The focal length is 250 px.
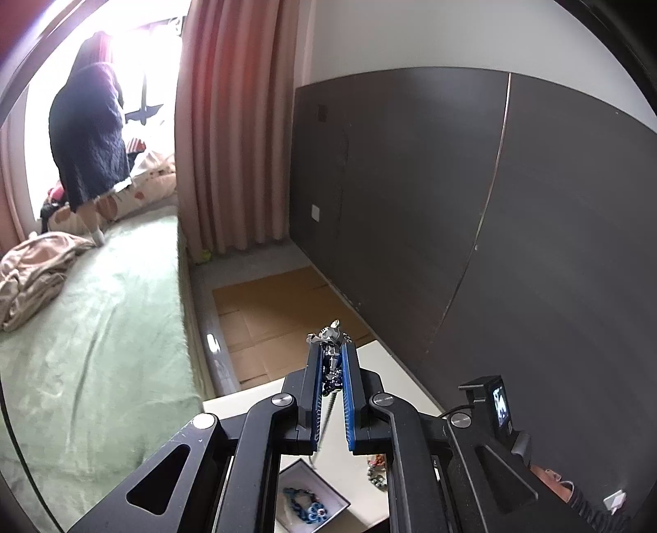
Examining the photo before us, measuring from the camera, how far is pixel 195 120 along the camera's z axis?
1096mm

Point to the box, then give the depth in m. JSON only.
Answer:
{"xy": [312, 496], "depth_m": 0.315}

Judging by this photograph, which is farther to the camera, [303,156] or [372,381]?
[303,156]

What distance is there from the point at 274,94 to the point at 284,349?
4.954 feet

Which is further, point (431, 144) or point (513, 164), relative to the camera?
point (431, 144)

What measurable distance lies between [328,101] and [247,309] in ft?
4.008

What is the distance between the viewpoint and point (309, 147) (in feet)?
4.587

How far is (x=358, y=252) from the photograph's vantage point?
1233 millimetres

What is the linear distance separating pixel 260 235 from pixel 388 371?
148.5 centimetres

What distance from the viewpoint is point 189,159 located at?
46.71 inches

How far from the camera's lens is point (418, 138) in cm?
73.8

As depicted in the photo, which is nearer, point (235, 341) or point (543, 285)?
point (543, 285)

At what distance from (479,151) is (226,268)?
1.577 meters

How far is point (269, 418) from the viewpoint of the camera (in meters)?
0.066

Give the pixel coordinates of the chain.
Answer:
(331, 349)

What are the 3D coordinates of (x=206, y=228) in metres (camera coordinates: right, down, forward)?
(-0.834, -0.383, 1.530)

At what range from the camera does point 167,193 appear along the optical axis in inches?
53.38

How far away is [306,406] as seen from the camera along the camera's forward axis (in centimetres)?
7.4

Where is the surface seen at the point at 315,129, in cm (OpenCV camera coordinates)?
(-8.9, -91.4, 128.3)
